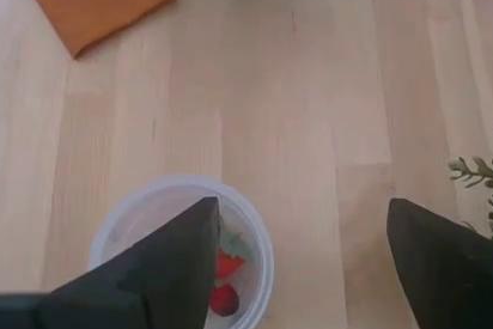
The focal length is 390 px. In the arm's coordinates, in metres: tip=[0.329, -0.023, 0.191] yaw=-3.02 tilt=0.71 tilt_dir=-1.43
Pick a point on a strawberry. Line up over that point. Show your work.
Strawberry: pixel (223, 302)
Spot straight below the gripper: (282, 273)
Error right in the image ~ -0.042 m
Error up in the image ~ -0.021 m
Image right, in the arm's axes = (cos(yaw), sin(yaw)) = (cos(-3.02), sin(-3.02)) = (-0.993, -0.121)
Image up, in the arm's axes = (-sin(yaw), cos(yaw)) = (0.121, -0.993)
Move = error right * image right + error up * image up = -0.042 * (-0.993, -0.121) + (-0.021) * (0.121, -0.993) = (0.039, 0.026) m
New position = tip + move = (0.329, -0.023) + (0.039, 0.026) = (0.368, 0.003) m
Distance to move = sqrt(0.039**2 + 0.026**2) = 0.047 m
Lined up before the move (within 0.02 m)? 0.047 >= 0.02, so no
